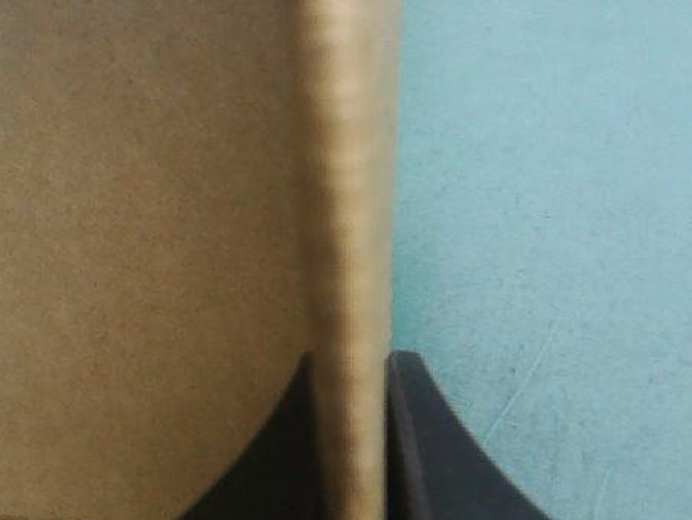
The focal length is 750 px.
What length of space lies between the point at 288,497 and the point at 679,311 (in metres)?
0.267

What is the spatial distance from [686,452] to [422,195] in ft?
0.471

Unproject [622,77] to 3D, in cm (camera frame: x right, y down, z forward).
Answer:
(12.5, -8.3, 33.6)

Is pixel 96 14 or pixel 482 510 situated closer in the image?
pixel 482 510

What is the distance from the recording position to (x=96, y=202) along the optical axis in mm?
170

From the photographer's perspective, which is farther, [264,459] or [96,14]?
[96,14]

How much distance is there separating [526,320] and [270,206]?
0.174m

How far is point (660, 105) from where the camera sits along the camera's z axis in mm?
331

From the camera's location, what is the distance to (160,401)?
0.594ft

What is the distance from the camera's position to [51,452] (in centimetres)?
18.7

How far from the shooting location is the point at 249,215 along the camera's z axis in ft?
0.549

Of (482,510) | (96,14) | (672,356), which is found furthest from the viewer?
(672,356)

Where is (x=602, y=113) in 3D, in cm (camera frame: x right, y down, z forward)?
(11.5, -6.5, 33.2)

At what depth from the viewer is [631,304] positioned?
30.9cm

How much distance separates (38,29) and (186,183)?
0.149ft

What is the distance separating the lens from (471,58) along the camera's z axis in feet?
1.132

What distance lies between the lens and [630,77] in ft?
1.103

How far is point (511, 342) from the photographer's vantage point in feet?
1.013

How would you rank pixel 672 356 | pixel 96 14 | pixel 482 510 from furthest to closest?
pixel 672 356
pixel 96 14
pixel 482 510

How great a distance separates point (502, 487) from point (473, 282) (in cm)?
23.8

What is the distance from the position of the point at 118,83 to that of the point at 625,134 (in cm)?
24.0

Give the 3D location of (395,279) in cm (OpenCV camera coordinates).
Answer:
(2.1, 0.8, 32.0)

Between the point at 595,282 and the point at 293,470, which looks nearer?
the point at 293,470
